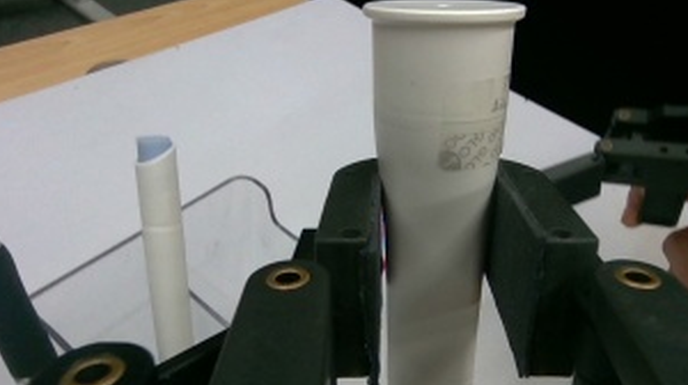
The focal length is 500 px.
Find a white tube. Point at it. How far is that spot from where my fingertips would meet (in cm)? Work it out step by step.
Where the fingertips would meet: pixel (445, 234), depth ~ 11.2 cm
White tube: pixel (157, 168), depth ~ 15.7 cm
Ahead = object depth - fingertip depth = 15.7 - 11.2 = 4.5 cm
Right of the fingertips ~ -8.7 cm
Down from the fingertips ~ -2.0 cm
Straight-line distance = sqrt(ahead**2 + right**2 + down**2) = sqrt(4.5**2 + (-8.7)**2 + (-2.0)**2) = 10.0 cm
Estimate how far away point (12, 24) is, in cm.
152.6
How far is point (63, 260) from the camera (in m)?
0.270
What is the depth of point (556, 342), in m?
0.074
